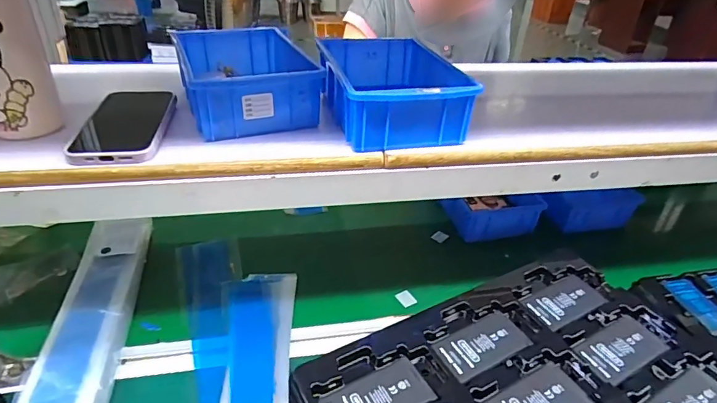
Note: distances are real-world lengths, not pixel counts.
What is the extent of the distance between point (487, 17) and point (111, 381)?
1054mm

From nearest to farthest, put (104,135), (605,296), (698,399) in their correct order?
(698,399)
(605,296)
(104,135)

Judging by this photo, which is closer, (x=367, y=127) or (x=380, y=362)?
(x=380, y=362)

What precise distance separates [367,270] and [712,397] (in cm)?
40.2

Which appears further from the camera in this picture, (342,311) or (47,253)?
(47,253)

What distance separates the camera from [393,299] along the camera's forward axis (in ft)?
1.948

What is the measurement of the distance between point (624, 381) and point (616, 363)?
2.2cm

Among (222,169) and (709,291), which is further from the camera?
(709,291)

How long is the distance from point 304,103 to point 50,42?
42.5cm

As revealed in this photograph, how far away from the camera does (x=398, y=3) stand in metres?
1.026

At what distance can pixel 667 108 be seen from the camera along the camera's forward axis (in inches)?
33.05

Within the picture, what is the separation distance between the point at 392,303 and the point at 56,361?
1.233 feet

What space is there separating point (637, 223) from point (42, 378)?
3.999 feet

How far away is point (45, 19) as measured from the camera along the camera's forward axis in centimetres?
60.4

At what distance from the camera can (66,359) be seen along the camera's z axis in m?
0.460

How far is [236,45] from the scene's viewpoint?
0.571 m

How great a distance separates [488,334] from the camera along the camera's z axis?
0.407 m

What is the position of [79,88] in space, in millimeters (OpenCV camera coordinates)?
(-290, -118, 462)

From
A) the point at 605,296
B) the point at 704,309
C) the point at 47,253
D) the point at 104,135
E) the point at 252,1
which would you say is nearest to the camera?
the point at 605,296

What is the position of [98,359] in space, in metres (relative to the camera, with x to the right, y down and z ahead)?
(-0.270, 0.163, 0.467)

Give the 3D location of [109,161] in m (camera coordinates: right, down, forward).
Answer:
(-0.220, -0.036, 0.392)

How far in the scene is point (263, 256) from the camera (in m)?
0.641

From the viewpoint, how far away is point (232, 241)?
651 mm
